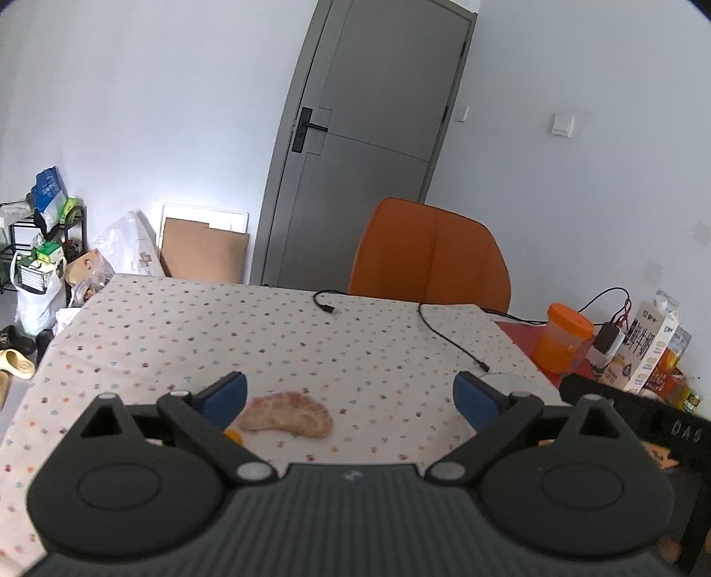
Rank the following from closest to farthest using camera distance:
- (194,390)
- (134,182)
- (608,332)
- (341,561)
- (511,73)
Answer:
1. (341,561)
2. (194,390)
3. (608,332)
4. (511,73)
5. (134,182)

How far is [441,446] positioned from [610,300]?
83.8cm

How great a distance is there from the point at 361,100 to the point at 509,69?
30.08 inches

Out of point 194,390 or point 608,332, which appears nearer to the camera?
point 194,390

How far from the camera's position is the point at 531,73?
1.029m

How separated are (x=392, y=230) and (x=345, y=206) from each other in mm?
1016

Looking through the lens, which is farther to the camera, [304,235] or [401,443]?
[304,235]

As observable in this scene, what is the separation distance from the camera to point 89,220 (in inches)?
52.28

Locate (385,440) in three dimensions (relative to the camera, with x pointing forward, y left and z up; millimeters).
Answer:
(306, -33, -142)

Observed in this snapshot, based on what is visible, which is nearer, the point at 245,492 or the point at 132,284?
the point at 245,492

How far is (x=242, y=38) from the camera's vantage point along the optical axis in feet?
3.836

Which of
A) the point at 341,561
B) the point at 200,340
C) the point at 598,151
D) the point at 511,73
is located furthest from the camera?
the point at 511,73

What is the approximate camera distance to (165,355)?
32.2 centimetres

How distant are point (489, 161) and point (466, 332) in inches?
43.30

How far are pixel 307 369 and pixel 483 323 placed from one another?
40.3 cm

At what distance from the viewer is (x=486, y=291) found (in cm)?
85.6

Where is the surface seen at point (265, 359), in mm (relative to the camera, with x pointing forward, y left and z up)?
(372, 102, -73)

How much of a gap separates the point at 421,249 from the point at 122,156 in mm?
1516

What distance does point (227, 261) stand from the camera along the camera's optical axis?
1.597 metres

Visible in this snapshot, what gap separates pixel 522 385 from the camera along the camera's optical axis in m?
0.394

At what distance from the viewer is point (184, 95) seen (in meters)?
1.226

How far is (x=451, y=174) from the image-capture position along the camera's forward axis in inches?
62.95

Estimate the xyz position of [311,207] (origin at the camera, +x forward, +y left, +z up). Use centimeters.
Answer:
(167.4, 21.2, 46.5)
